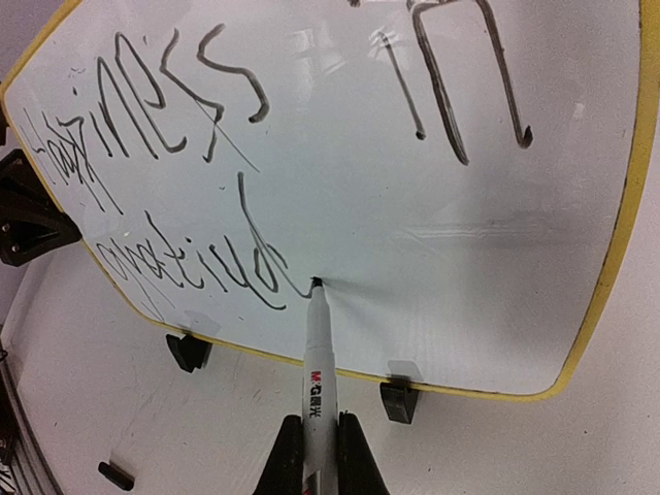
- I need to know: is pixel <297, 367> over 0.1 m from the camera? Answer yes or no.
- Yes.
- How far away from the viewer does pixel <288, 37> sit?
- Around 0.076 m.
- what is distance between pixel <152, 204> and pixel <345, 45>
- Around 0.115 m.
- Which one is farther, camera-wise: pixel <77, 347> or pixel <50, 192>?
- Pixel <77, 347>.
- Estimate the camera's range to pixel <46, 223>.
- Around 0.196 m.
- Is it pixel <345, 45> or pixel <152, 204> that's farther from the camera?
- Pixel <152, 204>.
- How far does pixel <297, 367> sit from pixel <46, 223>?
- Around 0.201 m.
